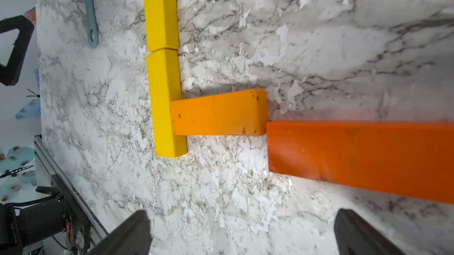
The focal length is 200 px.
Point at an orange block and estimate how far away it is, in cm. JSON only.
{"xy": [426, 160], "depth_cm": 7.9}
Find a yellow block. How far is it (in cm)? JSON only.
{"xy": [164, 78], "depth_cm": 17.5}
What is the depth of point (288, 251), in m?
0.134
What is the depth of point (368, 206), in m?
0.105
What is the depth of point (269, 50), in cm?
13.1
